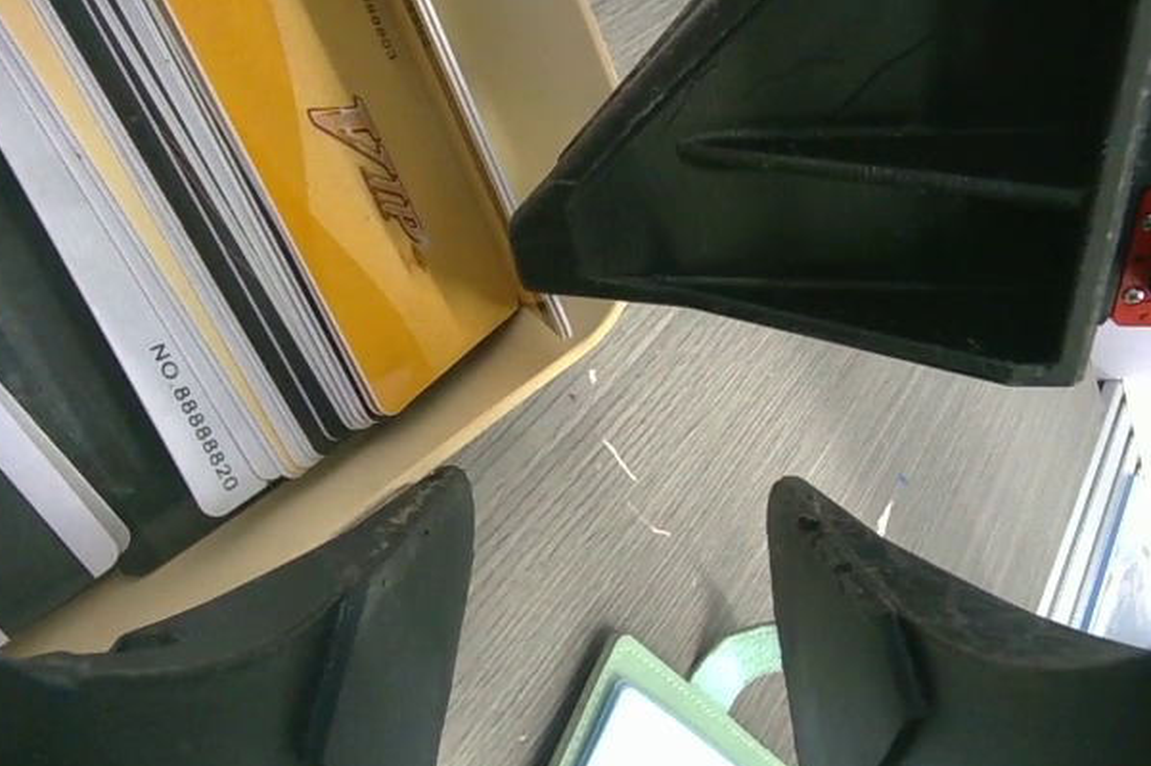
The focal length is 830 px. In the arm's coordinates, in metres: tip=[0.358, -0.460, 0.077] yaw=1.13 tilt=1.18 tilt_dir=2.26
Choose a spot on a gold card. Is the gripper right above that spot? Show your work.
Gold card: pixel (288, 8)
Where the gripper would land: (479, 486)
Error right in the image ≈ -0.055 m
Error up in the image ≈ 0.078 m
Image right, in the arm's axes = (cos(yaw), sin(yaw)) = (cos(1.13), sin(1.13)) = (0.427, 0.904)
Image up, in the arm's axes = (-sin(yaw), cos(yaw)) = (-0.904, 0.427)
Move = error right × image right + error up × image up = -0.055 × (0.427, 0.904) + 0.078 × (-0.904, 0.427) = (-0.094, -0.016) m
Target = tip + move = (0.358, -0.460) + (-0.094, -0.016) = (0.264, -0.476) m
Distance to move = √((-0.094)² + (-0.016)²) = 0.095 m
Lined up (within 0.02 m)? 0.095 ≥ 0.02, so no
